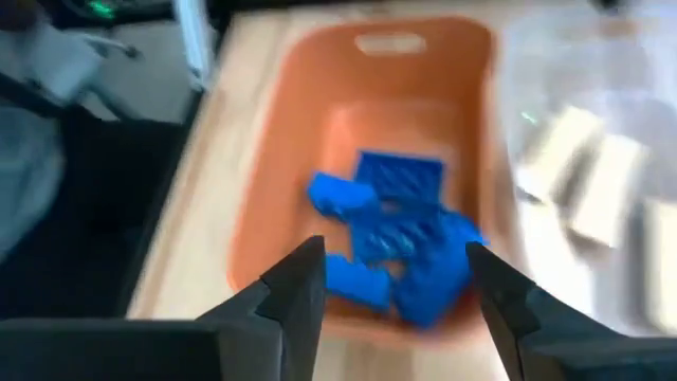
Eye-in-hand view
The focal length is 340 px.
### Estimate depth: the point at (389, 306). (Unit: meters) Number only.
0.210

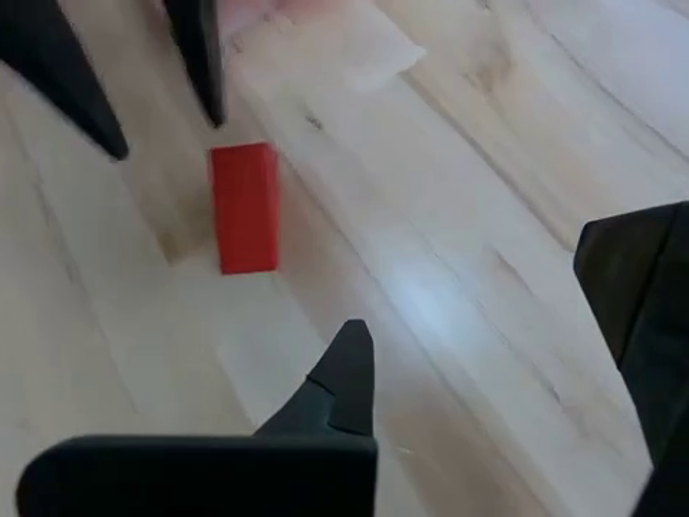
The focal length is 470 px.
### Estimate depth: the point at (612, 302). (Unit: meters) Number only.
0.096

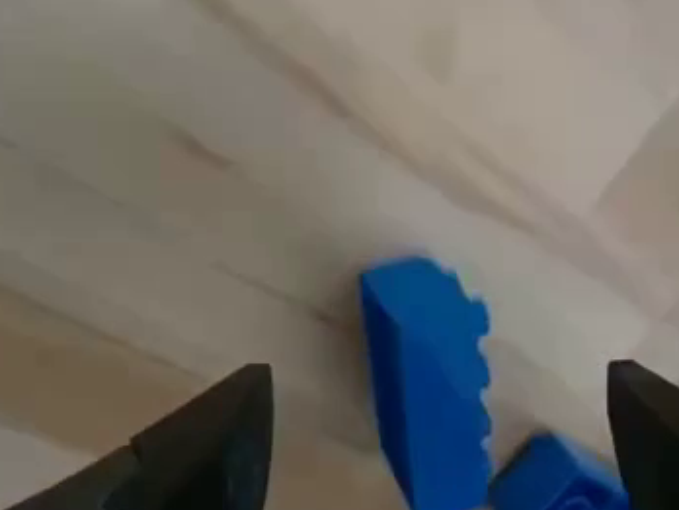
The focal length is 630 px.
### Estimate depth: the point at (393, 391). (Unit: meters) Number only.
0.152

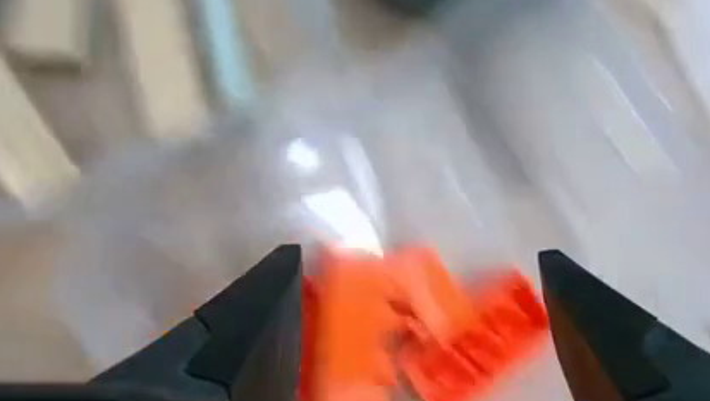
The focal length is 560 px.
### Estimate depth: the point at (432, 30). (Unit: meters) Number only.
0.272

